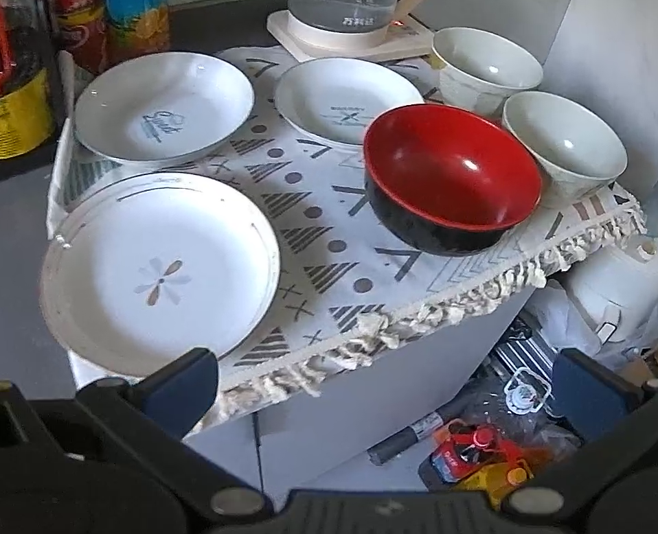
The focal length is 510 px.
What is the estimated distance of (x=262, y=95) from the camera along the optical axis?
599 mm

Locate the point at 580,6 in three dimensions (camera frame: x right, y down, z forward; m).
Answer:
(0.617, -0.650, 1.050)

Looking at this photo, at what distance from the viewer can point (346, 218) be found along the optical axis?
1.627 feet

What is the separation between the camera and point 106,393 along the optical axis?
0.303 feet

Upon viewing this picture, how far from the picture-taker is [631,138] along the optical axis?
1.081m

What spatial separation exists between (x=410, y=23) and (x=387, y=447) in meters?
0.881

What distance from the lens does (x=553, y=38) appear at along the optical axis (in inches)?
45.63

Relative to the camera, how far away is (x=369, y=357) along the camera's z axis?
42.7 cm

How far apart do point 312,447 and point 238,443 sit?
0.257 metres

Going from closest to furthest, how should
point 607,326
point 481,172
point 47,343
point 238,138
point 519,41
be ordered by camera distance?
point 47,343 < point 481,172 < point 238,138 < point 607,326 < point 519,41

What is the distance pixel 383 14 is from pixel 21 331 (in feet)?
1.862

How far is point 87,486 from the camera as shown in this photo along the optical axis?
0.062m

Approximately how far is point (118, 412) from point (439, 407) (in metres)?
1.122

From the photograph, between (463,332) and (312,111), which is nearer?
(312,111)

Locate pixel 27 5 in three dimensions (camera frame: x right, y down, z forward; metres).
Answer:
(-0.307, -0.247, 0.394)

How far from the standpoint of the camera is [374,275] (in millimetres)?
459

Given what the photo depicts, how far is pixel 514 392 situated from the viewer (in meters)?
0.975

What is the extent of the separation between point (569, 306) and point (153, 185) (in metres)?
0.835

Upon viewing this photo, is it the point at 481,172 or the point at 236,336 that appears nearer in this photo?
the point at 236,336

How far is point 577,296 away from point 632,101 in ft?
1.663

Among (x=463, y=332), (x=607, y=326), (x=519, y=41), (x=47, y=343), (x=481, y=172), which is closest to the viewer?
(x=47, y=343)

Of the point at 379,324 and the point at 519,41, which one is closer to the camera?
the point at 379,324

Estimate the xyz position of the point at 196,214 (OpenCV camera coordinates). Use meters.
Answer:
(-0.122, -0.046, 0.457)
